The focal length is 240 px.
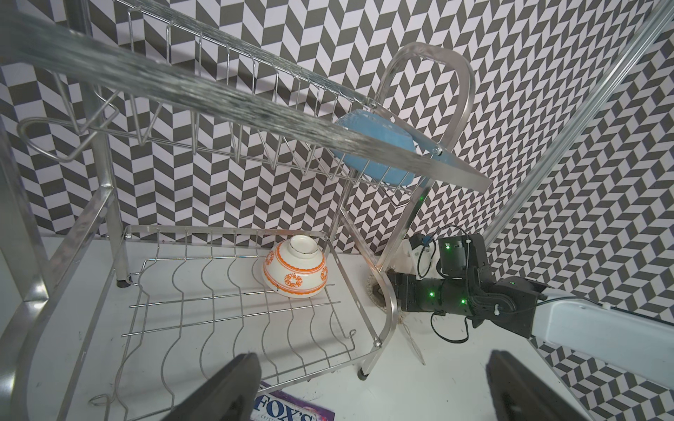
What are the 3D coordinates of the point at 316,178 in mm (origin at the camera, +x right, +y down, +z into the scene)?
(-71, -83, 497)

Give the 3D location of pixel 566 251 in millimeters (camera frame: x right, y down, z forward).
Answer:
(600, 80, 657)

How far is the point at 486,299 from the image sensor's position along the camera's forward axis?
1.109 feet

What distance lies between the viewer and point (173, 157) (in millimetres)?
386

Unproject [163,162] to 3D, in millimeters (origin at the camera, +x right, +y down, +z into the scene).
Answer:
(-308, -88, 385)

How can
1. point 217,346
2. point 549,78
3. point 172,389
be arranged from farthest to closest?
point 549,78 > point 217,346 > point 172,389

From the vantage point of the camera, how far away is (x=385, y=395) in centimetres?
37.5

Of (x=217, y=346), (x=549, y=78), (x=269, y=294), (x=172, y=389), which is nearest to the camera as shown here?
(x=172, y=389)

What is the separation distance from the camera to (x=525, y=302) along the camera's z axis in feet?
1.015

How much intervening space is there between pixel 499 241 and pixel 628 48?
534 mm

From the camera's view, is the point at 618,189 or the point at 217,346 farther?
the point at 618,189

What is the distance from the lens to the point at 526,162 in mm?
705

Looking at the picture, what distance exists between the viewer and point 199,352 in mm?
320

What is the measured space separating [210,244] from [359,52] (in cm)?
43.9

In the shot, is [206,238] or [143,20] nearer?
[143,20]

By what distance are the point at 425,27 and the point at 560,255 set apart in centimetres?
67.3

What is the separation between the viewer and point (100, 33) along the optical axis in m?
0.283

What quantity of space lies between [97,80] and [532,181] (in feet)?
3.011

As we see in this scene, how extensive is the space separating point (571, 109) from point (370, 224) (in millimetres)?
615

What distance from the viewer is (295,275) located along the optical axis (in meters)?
0.391

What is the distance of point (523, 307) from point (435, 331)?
0.705 feet

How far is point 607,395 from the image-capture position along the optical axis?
1.836 feet

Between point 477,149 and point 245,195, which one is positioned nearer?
point 245,195
